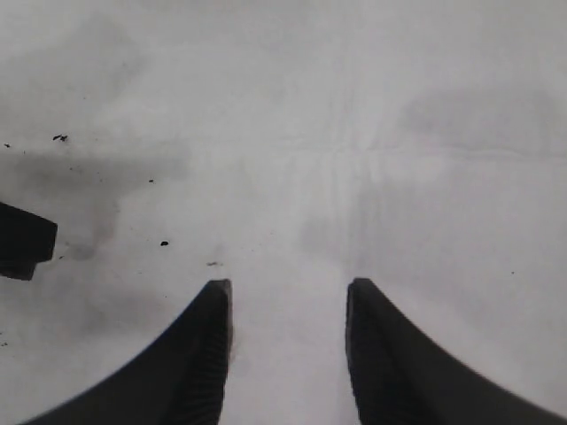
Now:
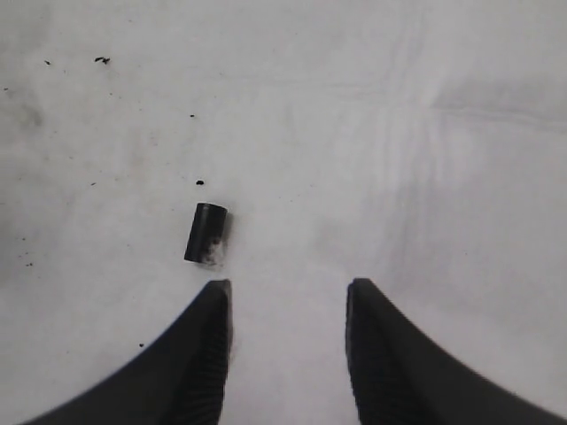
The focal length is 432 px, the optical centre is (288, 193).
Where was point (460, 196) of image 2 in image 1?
[406, 225]
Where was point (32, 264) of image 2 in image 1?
[6, 343]
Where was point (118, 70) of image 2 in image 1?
[76, 145]
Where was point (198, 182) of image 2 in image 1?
[162, 243]
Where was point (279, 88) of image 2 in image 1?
[230, 146]
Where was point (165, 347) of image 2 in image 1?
on the gripper
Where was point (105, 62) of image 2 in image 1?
[63, 139]
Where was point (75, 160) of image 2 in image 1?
hidden
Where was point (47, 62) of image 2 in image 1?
[7, 145]
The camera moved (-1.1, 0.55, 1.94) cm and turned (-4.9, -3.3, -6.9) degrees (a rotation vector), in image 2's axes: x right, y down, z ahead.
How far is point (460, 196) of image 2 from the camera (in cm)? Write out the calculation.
In image 1: (406, 225)
Lens distortion: small
Without the rotation = (406, 225) rotated by (4.9, 3.3, 6.9) degrees = (430, 204)
Parallax in x = 430 - 460 = -30 px
Pixels from centre = 430 - 288 = 142 px
Depth = (focal length * move right - pixels from centre * move ahead) / parallax = (432 * (-1.1) - 142 * 1.94) / (-30) = (-475.2 - 275.48) / (-30) = -750.68 / (-30) = 25.0 cm
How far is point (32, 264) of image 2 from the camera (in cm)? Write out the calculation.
In image 1: (6, 343)
Lens distortion: small
Without the rotation = (6, 343) rotated by (4.9, 3.3, 6.9) degrees = (33, 267)
Parallax in y = 267 - 264 = 3 px, too small to triangulate
Depth by eye ~ 26.5 cm
